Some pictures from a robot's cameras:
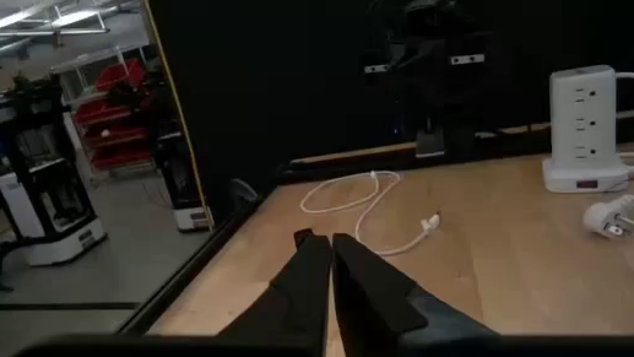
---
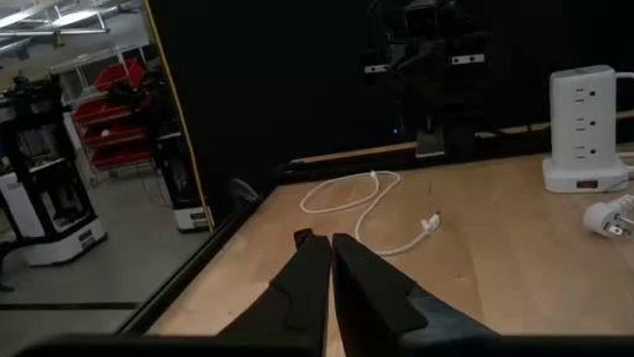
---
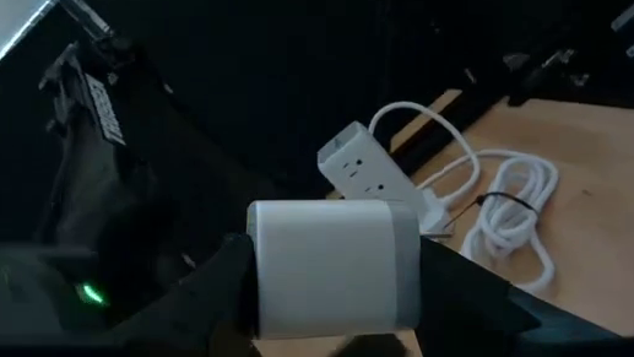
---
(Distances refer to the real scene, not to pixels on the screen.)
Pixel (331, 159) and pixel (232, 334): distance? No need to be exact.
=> It's about 1 ft.
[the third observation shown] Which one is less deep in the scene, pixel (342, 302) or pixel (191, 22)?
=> Going with pixel (342, 302).
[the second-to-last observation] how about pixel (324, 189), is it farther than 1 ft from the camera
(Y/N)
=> Y
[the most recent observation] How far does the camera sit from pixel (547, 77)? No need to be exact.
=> Around 2 ft.
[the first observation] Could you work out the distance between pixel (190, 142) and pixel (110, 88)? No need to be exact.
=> I get 4 ft.
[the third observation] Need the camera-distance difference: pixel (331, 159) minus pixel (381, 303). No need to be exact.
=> 1 ft.
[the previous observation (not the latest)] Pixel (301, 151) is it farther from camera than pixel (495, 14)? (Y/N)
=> Y
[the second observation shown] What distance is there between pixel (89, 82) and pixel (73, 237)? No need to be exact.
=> I get 7 ft.
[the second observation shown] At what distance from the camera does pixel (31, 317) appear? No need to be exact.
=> The camera is 7 ft from pixel (31, 317).
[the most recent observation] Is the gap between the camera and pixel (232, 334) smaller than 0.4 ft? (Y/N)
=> Y
